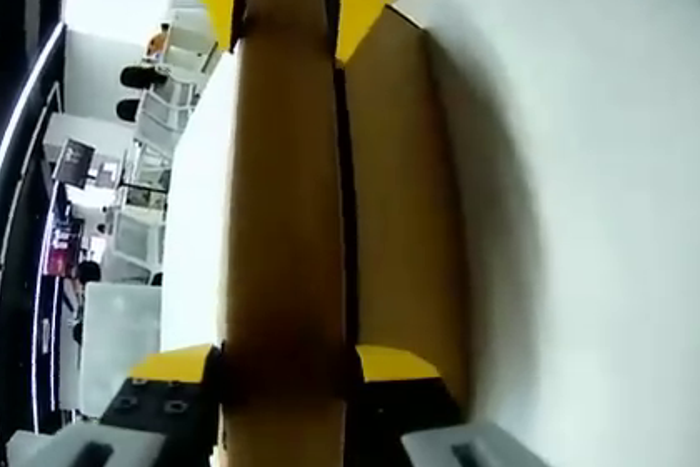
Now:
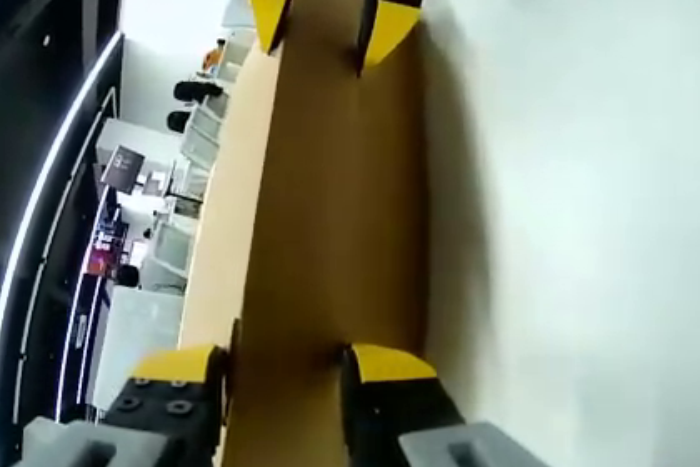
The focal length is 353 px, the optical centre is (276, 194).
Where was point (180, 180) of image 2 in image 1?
[132, 170]
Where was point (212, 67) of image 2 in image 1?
[157, 53]
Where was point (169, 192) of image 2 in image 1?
[121, 183]
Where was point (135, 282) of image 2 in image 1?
[97, 278]
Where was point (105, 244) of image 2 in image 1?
[63, 242]
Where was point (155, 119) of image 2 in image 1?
[103, 109]
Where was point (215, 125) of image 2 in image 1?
[165, 110]
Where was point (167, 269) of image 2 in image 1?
[130, 262]
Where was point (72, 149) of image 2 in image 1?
[20, 147]
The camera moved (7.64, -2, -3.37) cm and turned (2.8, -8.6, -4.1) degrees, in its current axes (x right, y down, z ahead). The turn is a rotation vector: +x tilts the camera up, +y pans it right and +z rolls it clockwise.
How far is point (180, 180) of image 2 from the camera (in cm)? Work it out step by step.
Match in image 1: (132, 170)
Lens distortion: too large to triangulate
Estimated depth ≈ 380.1 cm
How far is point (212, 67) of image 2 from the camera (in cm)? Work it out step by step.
Match in image 1: (157, 53)
Lens distortion: too large to triangulate
Estimated depth ≈ 481.3 cm
